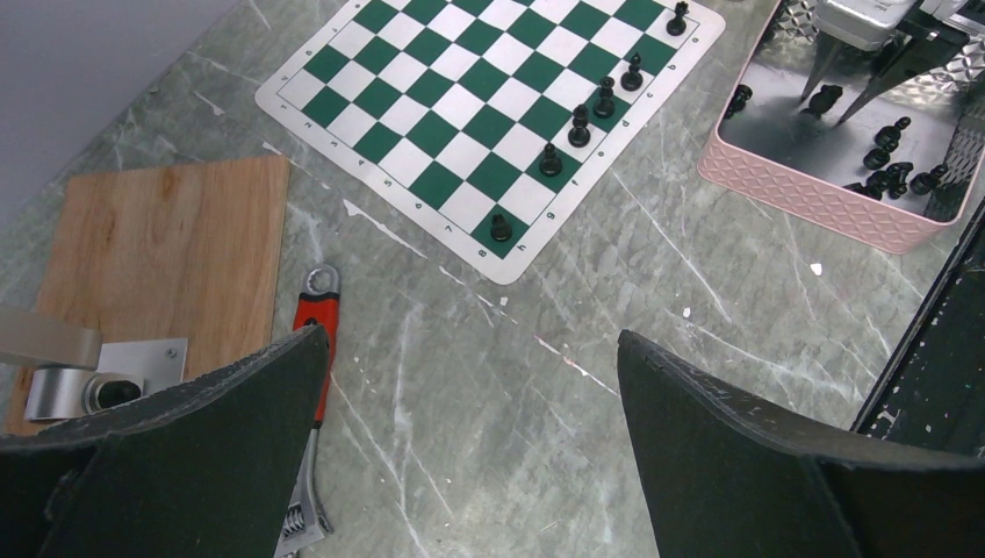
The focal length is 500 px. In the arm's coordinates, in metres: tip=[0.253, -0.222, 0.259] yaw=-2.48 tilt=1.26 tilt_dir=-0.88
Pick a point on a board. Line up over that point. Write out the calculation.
Board: pixel (165, 249)
Going straight down, the gripper lands at: (521, 425)
Offset right in the image ≈ -0.317 m
Offset up in the image ≈ 0.150 m
Image right, in the arm's axes = (cos(yaw), sin(yaw)) = (cos(-2.48), sin(-2.48)) = (-0.789, -0.614)
Image up, in the arm's axes = (-sin(yaw), cos(yaw)) = (0.614, -0.789)
Move = offset right · image right + offset up · image up = -0.317 · (-0.789, -0.614) + 0.150 · (0.614, -0.789) = (0.342, 0.076) m
Target = tip + move = (0.253, -0.222) + (0.342, 0.076) = (0.595, -0.146) m
Length of the move = √(0.342² + 0.076²) = 0.350 m
Already lined up (within 0.02 m)? 0.350 ≥ 0.02, so no
